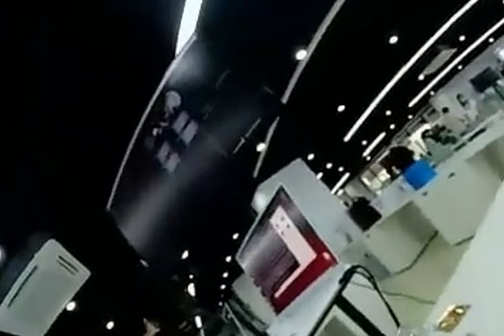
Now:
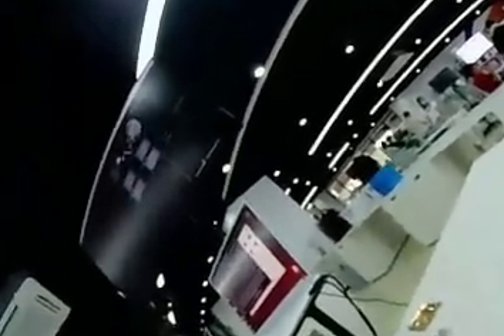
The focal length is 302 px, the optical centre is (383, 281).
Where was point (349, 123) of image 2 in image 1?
[387, 113]
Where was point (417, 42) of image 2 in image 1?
[461, 38]
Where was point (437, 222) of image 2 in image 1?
[469, 223]
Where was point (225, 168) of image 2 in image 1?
[260, 147]
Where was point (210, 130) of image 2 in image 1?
[251, 108]
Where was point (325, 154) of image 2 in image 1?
[360, 142]
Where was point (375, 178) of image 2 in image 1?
[408, 171]
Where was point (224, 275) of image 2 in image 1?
[250, 253]
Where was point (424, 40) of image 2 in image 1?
[469, 37]
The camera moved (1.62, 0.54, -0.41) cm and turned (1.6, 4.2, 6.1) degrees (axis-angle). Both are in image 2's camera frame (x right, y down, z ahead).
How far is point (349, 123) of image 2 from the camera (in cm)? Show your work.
Match in image 1: (387, 113)
Lens distortion: too large to triangulate
Depth by eye ≈ 507.8 cm
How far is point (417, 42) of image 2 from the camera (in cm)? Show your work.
Match in image 1: (461, 38)
Lens distortion: too large to triangulate
Depth by eye ≈ 436.9 cm
